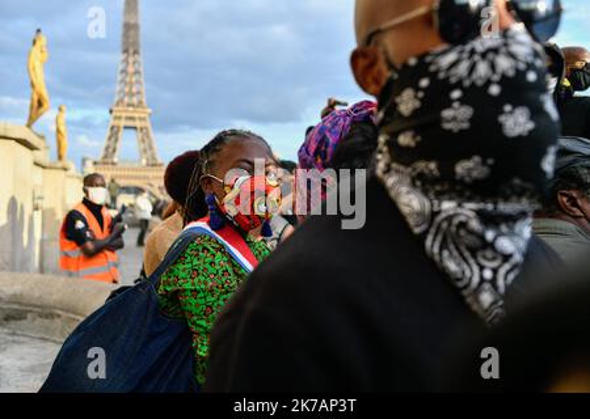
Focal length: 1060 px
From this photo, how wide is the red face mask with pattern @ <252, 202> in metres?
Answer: Probably around 0.15 metres.
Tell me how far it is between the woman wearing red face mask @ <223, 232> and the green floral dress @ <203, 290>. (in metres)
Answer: Just about 0.21 metres.
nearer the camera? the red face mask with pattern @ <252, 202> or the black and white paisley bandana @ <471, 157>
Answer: The black and white paisley bandana is closer.
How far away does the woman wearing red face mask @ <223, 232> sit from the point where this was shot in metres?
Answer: About 2.58 metres.
